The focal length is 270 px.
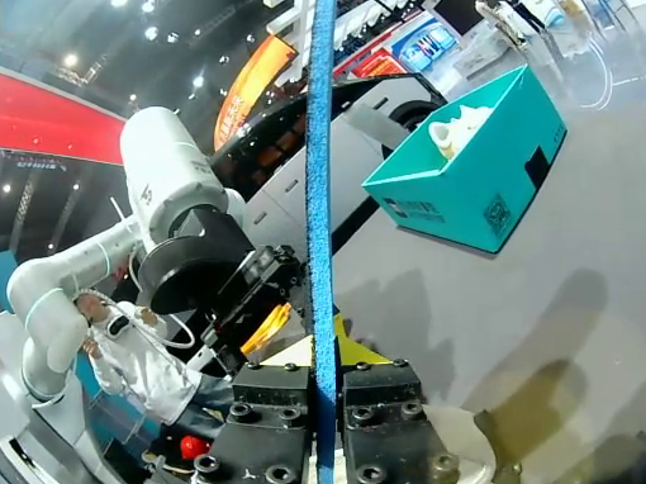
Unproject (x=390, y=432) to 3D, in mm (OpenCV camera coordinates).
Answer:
(19, 55, 61)

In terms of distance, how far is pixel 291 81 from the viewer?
6149 mm

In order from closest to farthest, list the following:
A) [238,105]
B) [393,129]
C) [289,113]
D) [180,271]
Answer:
[180,271] → [393,129] → [289,113] → [238,105]

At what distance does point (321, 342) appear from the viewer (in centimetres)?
8.4

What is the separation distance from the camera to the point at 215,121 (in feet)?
20.12

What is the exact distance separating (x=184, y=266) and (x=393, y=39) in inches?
336.68

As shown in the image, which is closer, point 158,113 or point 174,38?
point 158,113

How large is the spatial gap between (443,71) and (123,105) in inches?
308.91

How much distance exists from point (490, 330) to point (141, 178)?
0.41 m

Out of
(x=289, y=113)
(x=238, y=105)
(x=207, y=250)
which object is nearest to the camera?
(x=207, y=250)

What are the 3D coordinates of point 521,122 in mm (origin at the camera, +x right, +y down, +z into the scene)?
(287, -173, 281)

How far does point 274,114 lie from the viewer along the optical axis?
2.37m

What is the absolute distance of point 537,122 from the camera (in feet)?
0.94

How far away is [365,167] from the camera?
2.50m

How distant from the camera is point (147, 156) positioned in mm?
238

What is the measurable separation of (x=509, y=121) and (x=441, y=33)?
339.88 inches

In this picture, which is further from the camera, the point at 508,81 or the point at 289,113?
the point at 289,113

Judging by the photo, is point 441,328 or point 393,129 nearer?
point 441,328

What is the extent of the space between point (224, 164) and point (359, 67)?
5935mm

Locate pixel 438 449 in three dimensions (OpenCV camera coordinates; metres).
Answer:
(0.032, 0.057, 0.052)

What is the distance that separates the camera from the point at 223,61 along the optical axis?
546.1cm

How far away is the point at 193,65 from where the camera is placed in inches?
194.43

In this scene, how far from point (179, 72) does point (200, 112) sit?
1.28 meters
